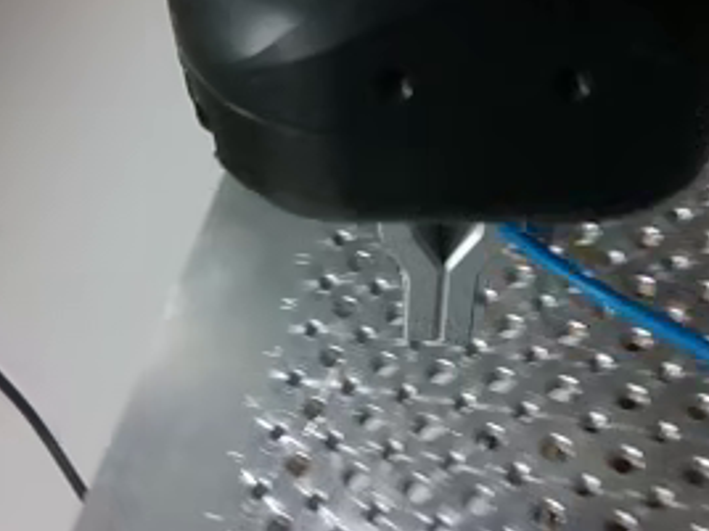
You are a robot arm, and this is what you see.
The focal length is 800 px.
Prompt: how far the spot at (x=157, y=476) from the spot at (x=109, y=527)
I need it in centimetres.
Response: about 2 cm

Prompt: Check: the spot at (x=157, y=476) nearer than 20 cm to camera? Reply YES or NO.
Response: NO

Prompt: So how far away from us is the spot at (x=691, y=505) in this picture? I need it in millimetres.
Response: about 222 mm

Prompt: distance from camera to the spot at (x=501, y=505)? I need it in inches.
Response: about 9 in

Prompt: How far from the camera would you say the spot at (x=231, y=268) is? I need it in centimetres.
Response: about 31 cm

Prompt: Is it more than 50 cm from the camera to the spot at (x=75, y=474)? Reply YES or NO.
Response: NO

